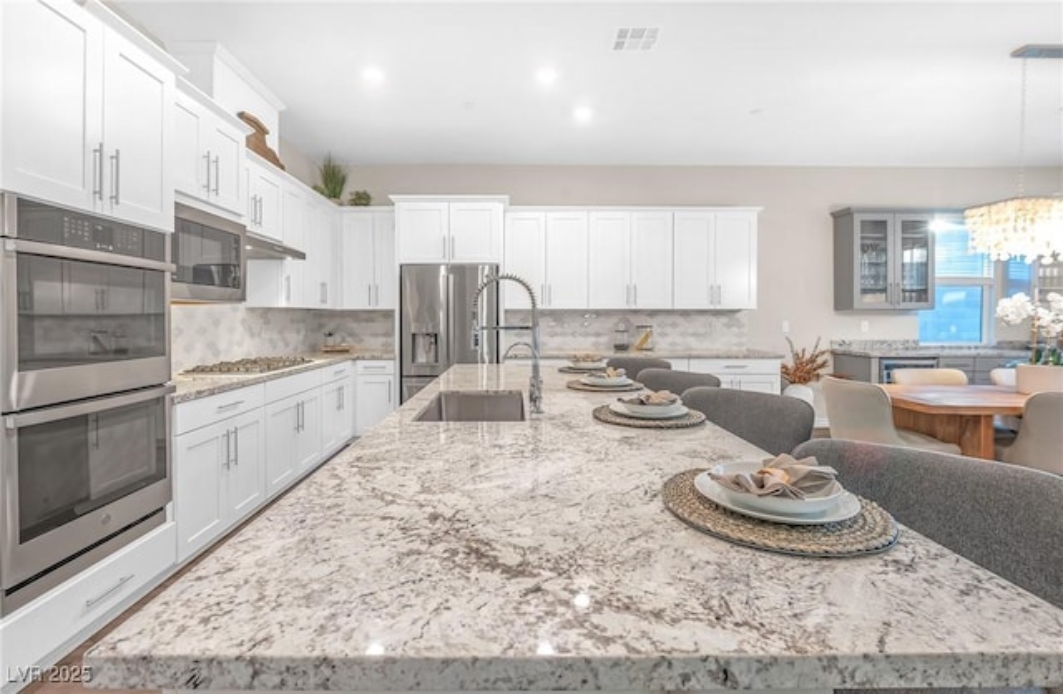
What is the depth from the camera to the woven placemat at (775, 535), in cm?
68.1
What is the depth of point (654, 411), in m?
1.434
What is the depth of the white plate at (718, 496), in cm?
71.3
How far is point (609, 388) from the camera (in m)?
2.133
